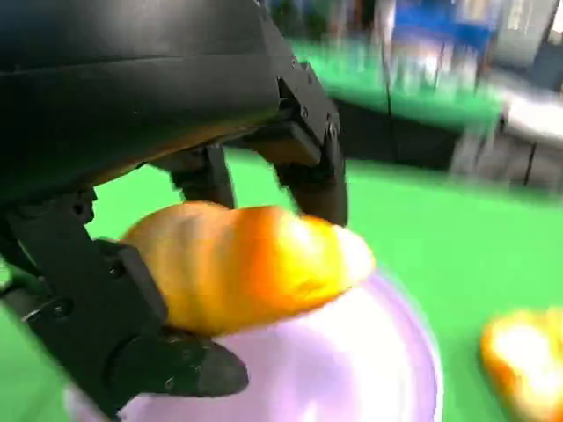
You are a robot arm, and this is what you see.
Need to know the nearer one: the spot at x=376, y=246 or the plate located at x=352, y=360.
plate located at x=352, y=360
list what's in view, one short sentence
A black robotic hand, a bread-like item, a pale round plate, another similar item at the right edge, and a green surface with blurry clutter behind.
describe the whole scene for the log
A black multi-fingered robotic hand is holding an orange-brown, bread-like item above a pale pinkish plate on a bright green surface. A similar item is partly visible at the right edge. The background is blurry, with another green surface and some blue and white clutter.
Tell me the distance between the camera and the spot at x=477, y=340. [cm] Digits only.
23.8
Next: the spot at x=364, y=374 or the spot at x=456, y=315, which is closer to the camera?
spot at x=364, y=374
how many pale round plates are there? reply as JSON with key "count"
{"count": 1}
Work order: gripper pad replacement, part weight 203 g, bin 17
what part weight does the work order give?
203 g
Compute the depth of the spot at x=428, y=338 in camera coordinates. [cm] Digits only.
21.2
